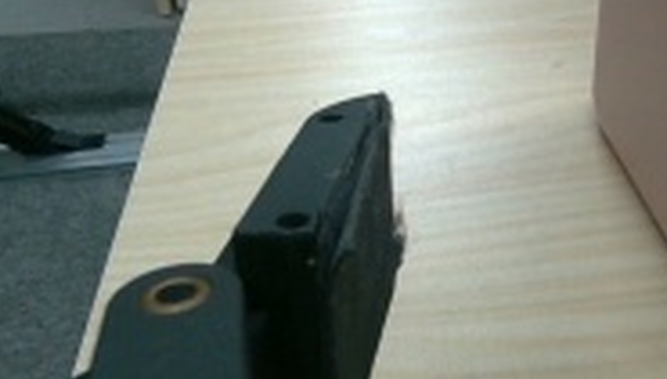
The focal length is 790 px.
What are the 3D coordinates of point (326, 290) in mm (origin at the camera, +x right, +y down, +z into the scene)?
(0, 9, 76)

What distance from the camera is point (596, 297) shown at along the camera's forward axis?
0.21 metres

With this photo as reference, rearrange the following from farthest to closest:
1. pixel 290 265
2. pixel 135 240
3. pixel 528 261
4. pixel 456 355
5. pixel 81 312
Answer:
pixel 81 312
pixel 135 240
pixel 528 261
pixel 456 355
pixel 290 265

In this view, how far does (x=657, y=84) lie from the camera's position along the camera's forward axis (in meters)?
0.21

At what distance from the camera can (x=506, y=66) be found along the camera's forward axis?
12.12 inches

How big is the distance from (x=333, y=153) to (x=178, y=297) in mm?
23

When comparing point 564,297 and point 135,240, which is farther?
point 135,240

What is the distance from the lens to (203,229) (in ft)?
0.83

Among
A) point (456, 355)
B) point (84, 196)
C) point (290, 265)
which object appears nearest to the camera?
point (290, 265)

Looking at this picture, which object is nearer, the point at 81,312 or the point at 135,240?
the point at 135,240

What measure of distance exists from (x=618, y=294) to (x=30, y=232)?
1122 mm

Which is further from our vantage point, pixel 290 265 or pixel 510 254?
pixel 510 254

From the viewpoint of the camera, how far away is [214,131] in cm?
29.0

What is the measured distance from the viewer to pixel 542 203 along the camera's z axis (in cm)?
24.5

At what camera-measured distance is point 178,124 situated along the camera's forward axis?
0.972 ft

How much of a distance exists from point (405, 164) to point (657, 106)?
0.293ft

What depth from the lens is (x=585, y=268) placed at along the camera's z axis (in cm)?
22.2

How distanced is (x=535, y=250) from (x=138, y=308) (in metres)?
0.17

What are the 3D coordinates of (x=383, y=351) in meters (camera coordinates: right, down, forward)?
(0.014, 0.042, 0.210)

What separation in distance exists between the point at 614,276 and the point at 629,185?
4.1cm

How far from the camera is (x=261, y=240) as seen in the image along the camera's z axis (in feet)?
0.25

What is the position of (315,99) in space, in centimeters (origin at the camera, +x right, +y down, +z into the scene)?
(-0.6, -3.4, 30.1)

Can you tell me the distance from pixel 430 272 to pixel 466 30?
142 millimetres
